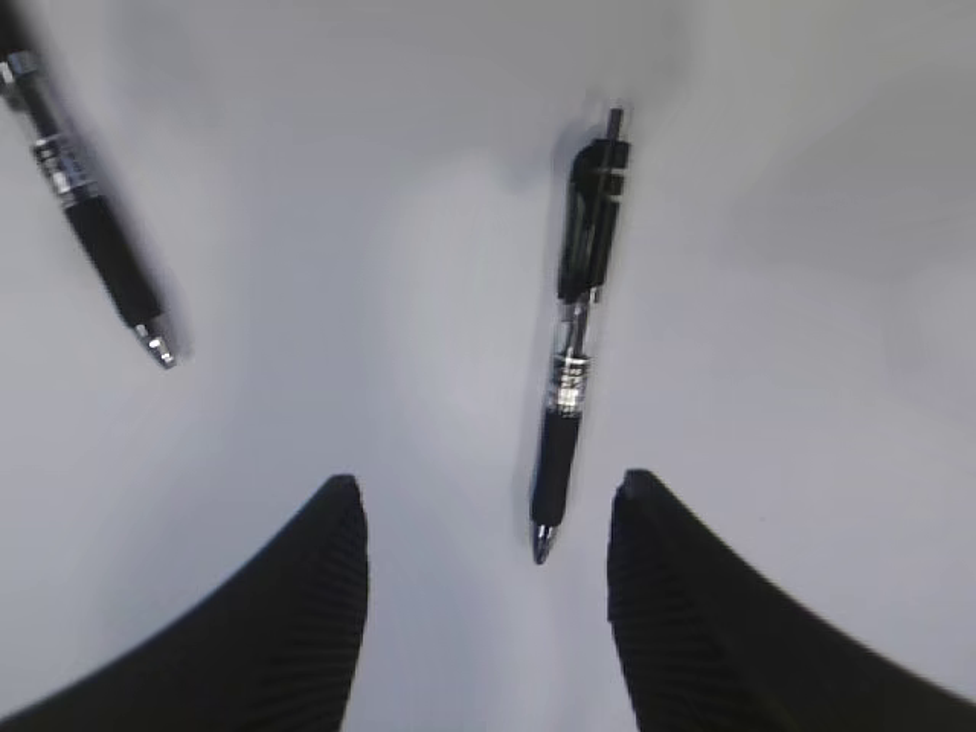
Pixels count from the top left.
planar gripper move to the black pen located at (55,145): 11.8 cm to the left, 3.5 cm up
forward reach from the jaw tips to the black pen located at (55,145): 11.9 cm
